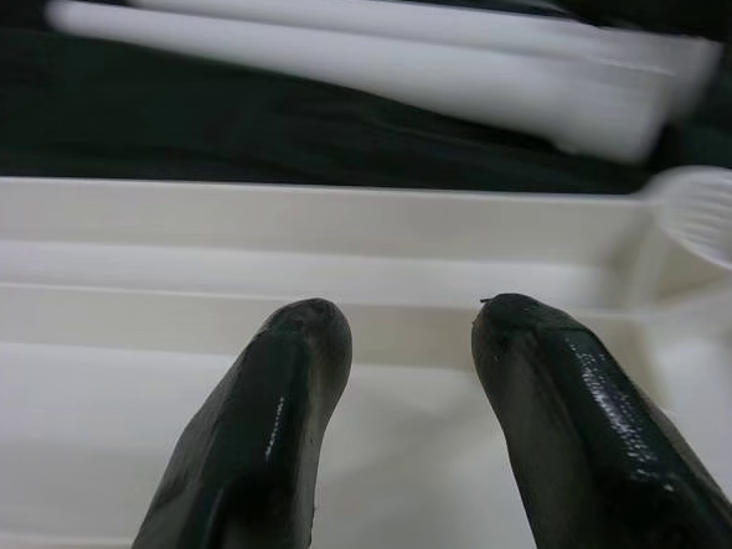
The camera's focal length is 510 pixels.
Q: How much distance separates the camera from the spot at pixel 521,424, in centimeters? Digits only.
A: 7.4
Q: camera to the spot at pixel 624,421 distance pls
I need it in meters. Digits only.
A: 0.060
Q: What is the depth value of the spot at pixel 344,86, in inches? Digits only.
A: 10.4
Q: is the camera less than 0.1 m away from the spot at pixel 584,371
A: Yep
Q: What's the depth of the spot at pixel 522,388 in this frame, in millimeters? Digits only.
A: 74
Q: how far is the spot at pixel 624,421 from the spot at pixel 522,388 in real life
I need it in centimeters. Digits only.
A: 1.6
